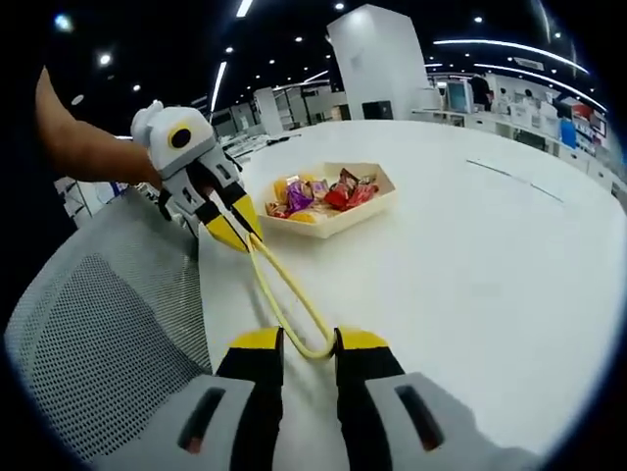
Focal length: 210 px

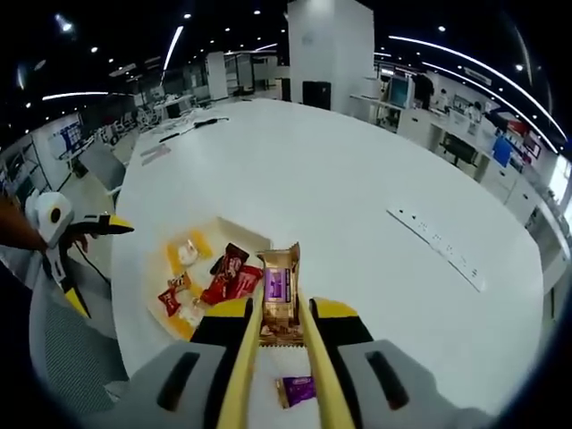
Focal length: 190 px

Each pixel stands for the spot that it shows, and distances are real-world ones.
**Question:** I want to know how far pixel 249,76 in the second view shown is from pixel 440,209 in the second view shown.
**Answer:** 677.3 centimetres

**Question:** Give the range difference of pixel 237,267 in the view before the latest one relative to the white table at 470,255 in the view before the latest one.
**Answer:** 7.6 centimetres

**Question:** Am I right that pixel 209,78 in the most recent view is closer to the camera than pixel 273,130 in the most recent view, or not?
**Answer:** no

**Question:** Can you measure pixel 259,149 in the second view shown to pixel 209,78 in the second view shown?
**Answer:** 623.4 centimetres

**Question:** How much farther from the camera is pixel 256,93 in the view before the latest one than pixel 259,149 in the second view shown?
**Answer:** 450.9 centimetres

